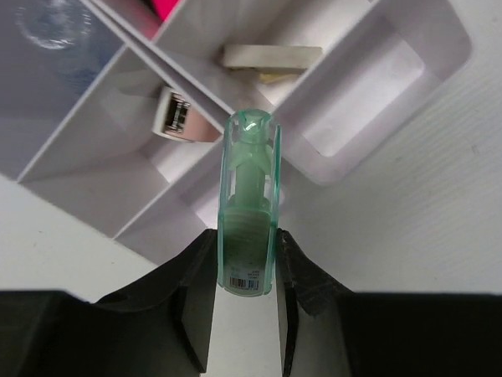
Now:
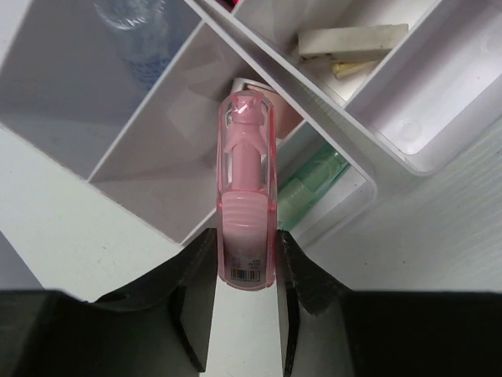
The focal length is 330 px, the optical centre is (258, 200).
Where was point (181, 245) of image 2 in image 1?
[114, 240]
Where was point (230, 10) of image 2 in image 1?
[152, 37]
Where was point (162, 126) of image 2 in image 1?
[93, 129]
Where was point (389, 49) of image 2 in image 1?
[305, 68]
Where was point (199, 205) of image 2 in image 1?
[133, 198]
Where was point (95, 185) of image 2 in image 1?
[26, 185]
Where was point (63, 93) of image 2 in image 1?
out of view
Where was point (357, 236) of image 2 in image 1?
[281, 226]
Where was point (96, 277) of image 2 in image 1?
[33, 259]
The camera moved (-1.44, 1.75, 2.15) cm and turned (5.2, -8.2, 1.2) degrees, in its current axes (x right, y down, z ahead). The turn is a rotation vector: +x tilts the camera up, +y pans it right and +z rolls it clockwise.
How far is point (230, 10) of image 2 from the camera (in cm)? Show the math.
In image 1: (152, 37)
Lens distortion: small
With the camera's turn undone = (152, 37) rotated by (-5.2, 8.2, -1.2) degrees = (202, 79)
Shift in y = 79 − 10 = 69 px
Pixels from centre = 79 − 200 = -121 px
Depth = (focal length × move down − pixels from centre × move ahead) / shift = (330 × 1.75 − (-121) × 2.15) / 69 = (577.5 − (-260.15)) / 69 = 837.65 / 69 = 12.1 cm
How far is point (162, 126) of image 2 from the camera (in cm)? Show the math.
In image 1: (93, 129)
Lens distortion: small
With the camera's turn undone = (93, 129) rotated by (-5.2, 8.2, -1.2) degrees = (149, 166)
Shift in y = 166 − 126 = 40 px
Pixels from centre = 166 − 200 = -34 px
Depth = (focal length × move down − pixels from centre × move ahead) / shift = (330 × 1.75 − (-34) × 2.15) / 40 = (577.5 − (-73.1)) / 40 = 650.6 / 40 = 16.3 cm
